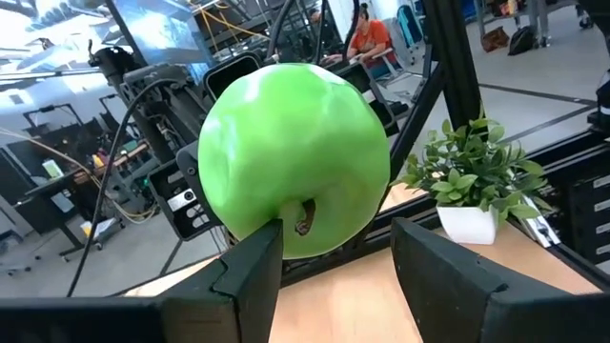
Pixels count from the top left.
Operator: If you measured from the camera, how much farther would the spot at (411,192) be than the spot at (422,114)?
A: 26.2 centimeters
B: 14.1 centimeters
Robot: B
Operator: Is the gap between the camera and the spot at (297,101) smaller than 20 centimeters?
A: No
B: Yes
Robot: B
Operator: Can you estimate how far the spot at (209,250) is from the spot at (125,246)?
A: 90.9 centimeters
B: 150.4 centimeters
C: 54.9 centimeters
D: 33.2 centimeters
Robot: B
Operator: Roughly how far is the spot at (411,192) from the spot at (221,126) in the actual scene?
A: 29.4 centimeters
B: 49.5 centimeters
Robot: B
